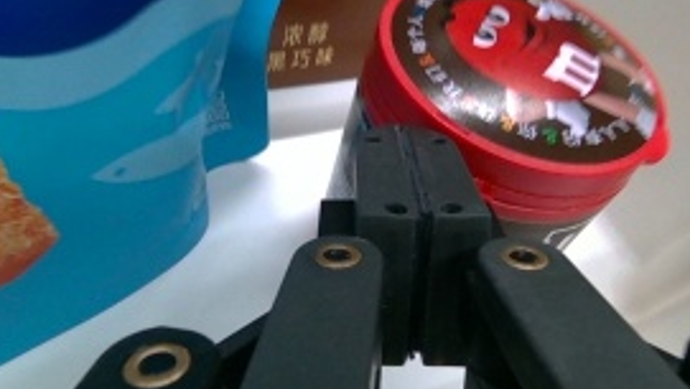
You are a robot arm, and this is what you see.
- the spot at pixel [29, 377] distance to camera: 5.1 inches
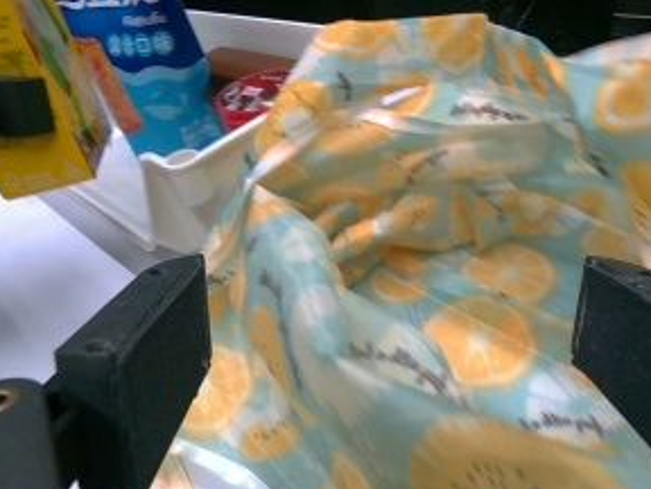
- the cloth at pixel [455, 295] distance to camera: 9.7 inches
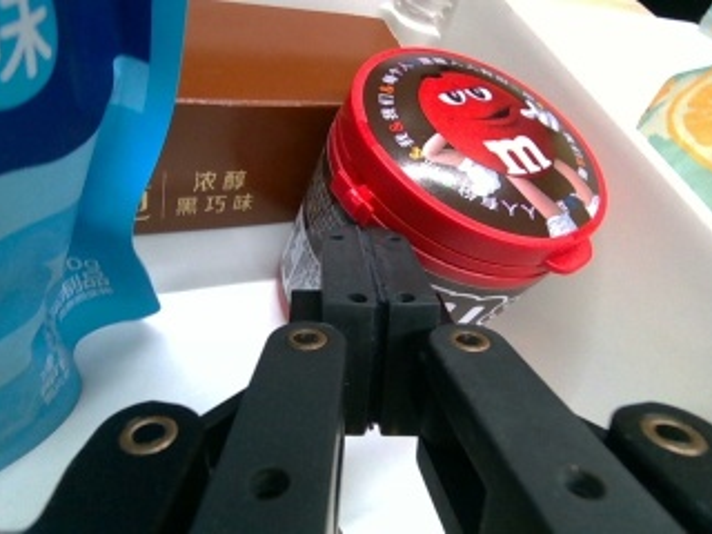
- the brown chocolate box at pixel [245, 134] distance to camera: 5.2 inches
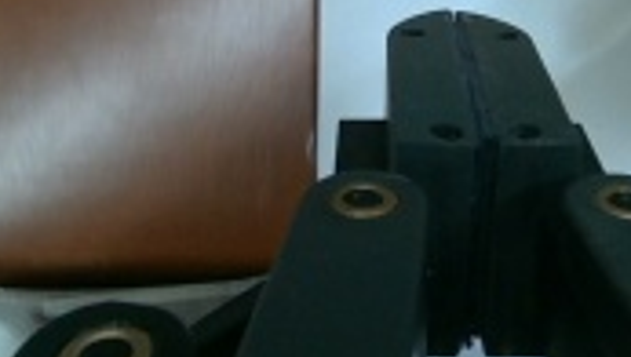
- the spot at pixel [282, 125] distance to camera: 4.5 inches
